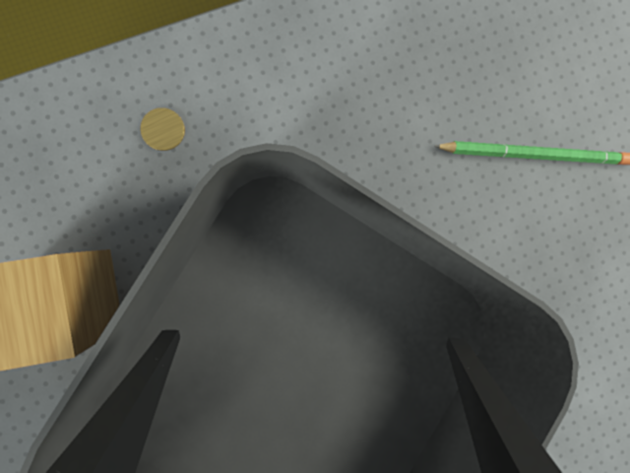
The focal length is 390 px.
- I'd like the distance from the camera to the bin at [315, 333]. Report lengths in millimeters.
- 237 millimeters
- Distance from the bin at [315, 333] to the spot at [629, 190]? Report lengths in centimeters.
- 23.3 centimeters
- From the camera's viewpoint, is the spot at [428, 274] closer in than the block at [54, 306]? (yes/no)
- No
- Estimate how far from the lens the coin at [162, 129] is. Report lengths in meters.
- 0.227 meters
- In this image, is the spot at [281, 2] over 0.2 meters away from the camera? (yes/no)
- Yes
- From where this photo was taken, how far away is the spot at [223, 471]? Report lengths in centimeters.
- 23.2 centimeters
